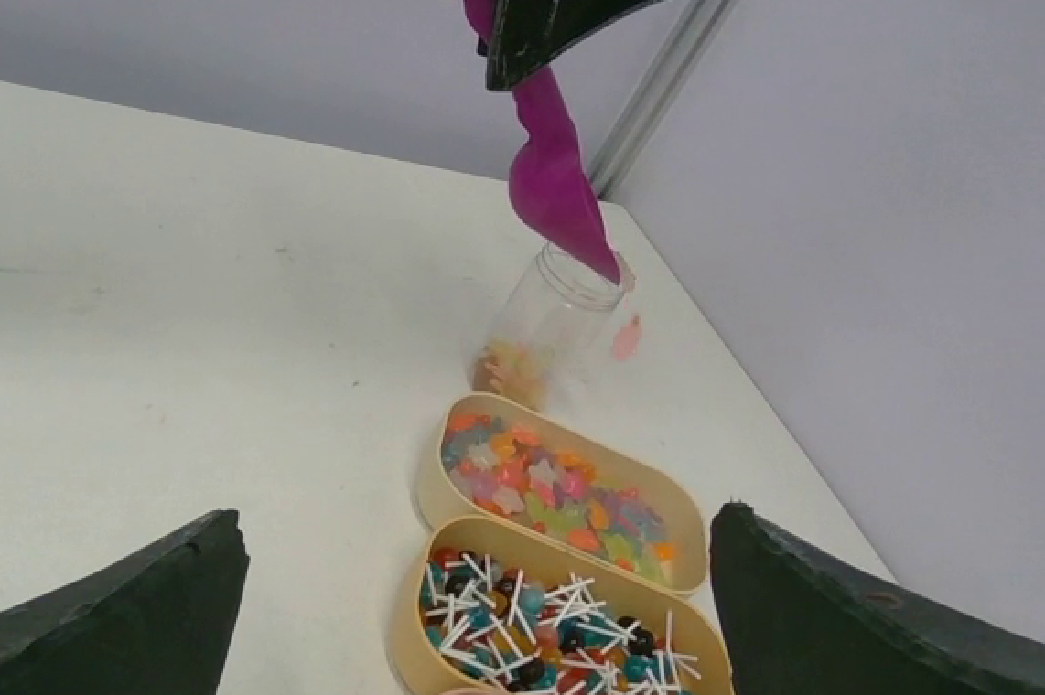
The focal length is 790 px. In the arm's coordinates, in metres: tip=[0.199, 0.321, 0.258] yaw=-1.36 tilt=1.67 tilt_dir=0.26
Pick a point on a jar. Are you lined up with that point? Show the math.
Jar: at (564, 299)
Going straight down, the gripper lands: below the picture
Gap right in the picture ≈ 0.120 m
Gap up in the picture ≈ 0.325 m
Picture right, in the arm's axes = (cos(yaw), sin(yaw)) = (cos(-1.36), sin(-1.36)) = (0.209, -0.978)
Picture up, in the arm's axes = (-sin(yaw), cos(yaw)) = (0.978, 0.209)
Move = gap right × picture right + gap up × picture up = 0.120 × (0.209, -0.978) + 0.325 × (0.978, 0.209) = (0.343, -0.049) m
New position = tip + move = (0.199, 0.321) + (0.343, -0.049) = (0.542, 0.272) m
Length of the move = √(0.343² + (-0.049)²) = 0.346 m
Lined up (within 0.02 m)? 0.346 ≥ 0.02, so no
